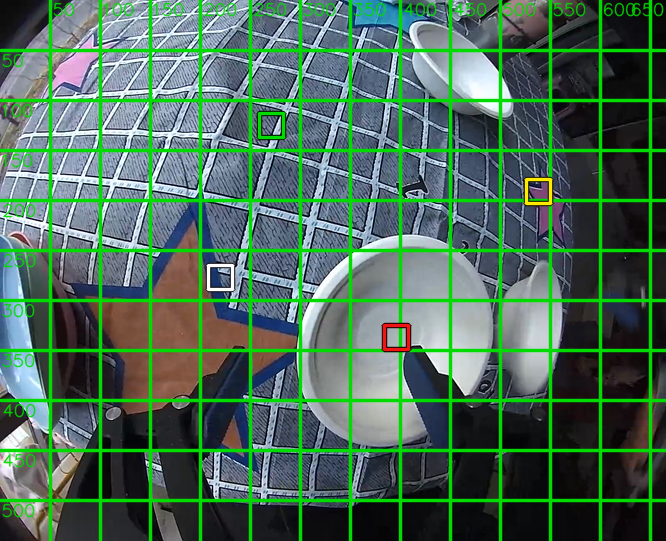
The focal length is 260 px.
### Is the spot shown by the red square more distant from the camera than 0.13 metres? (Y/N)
Y

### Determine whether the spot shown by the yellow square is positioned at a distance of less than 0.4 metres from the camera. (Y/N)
Y

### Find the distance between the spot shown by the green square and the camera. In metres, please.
The spot shown by the green square sits about 0.146 metres away.

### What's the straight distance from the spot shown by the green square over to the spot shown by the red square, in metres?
Around 0.170 metres.

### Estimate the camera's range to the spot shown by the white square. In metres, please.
Maybe 0.144 metres.

